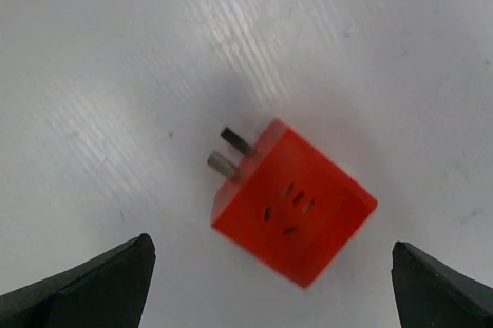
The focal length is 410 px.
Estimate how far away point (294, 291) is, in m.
0.27
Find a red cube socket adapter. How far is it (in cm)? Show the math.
Position in the image: (287, 205)
Opposite edges: (238, 244), (316, 148)
Span in the image = √((316 − 238)² + (244 − 148)²) = 124 px
Actual span ≈ 5.8 cm
Distance from the camera = focal length × actual span ÷ span in the image = 410 × 5.8 ÷ 124 = 19.2 cm
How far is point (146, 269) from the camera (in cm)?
14.4
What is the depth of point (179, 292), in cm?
26.1
